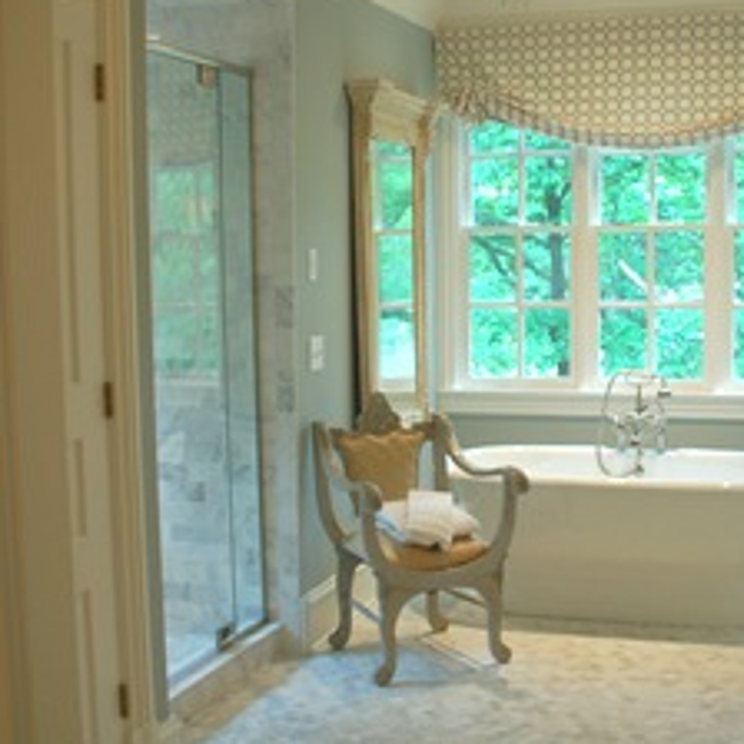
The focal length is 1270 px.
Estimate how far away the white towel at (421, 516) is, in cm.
454.5
